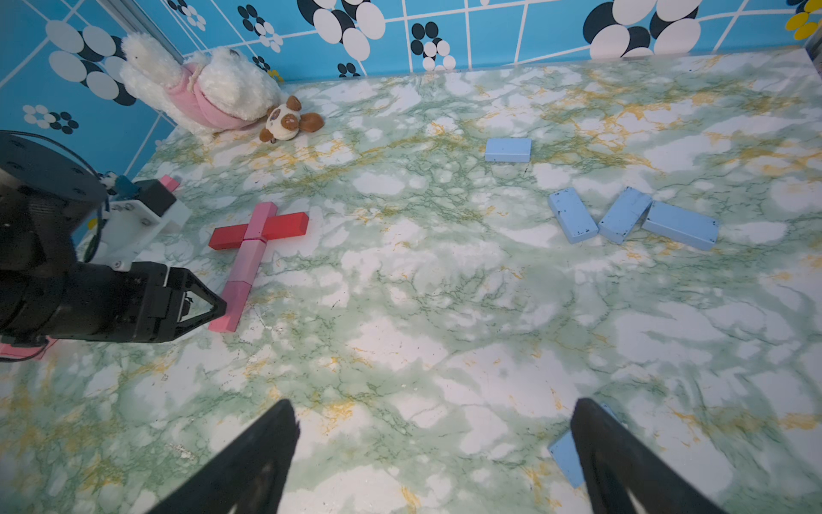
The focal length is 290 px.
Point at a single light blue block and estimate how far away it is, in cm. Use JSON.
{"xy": [509, 150], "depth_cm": 38.8}
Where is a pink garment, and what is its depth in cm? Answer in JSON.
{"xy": [201, 107], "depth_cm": 48.9}
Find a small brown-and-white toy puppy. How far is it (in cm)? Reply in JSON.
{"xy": [288, 118], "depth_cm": 49.7}
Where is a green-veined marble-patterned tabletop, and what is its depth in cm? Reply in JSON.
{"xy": [445, 320], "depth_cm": 31.2}
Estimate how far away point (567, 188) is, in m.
0.360
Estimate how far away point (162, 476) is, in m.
0.294
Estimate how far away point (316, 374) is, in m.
0.313
